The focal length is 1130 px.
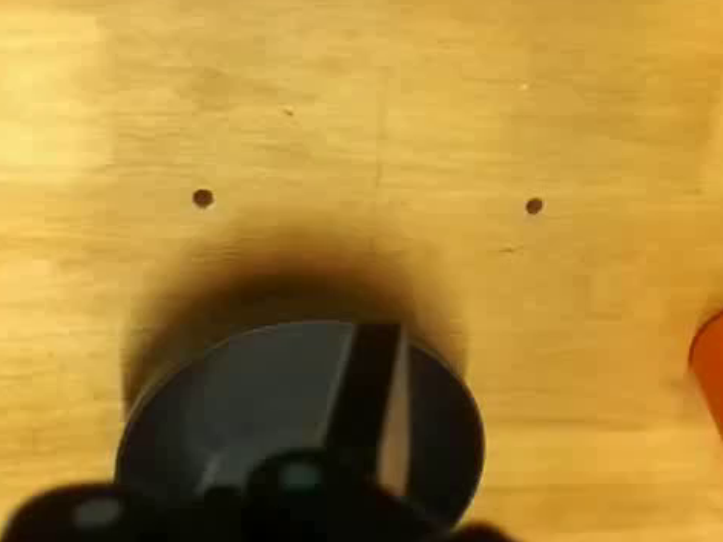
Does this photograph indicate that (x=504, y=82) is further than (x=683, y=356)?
No

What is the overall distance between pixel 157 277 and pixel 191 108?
0.087 meters

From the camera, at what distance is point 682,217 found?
560mm

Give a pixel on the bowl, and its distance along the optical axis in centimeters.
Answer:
(237, 393), 57.6 centimeters

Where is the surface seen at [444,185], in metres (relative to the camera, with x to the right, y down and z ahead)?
(0.040, -0.041, 0.536)

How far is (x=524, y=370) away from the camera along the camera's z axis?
598mm

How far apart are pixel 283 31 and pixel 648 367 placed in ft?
0.895

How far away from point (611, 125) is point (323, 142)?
138mm

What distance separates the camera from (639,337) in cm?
59.5

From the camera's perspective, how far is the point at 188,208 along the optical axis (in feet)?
1.733

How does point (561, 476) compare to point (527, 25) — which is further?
point (561, 476)

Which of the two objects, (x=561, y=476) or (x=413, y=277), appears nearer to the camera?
(x=413, y=277)

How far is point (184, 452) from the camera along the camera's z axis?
570 millimetres

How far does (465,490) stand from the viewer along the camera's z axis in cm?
56.4

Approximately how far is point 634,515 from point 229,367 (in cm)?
26.6

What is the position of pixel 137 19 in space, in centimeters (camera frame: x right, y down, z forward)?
(-9.2, -10.5, 48.3)

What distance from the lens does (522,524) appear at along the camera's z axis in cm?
65.5

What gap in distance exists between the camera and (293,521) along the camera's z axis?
0.109 m
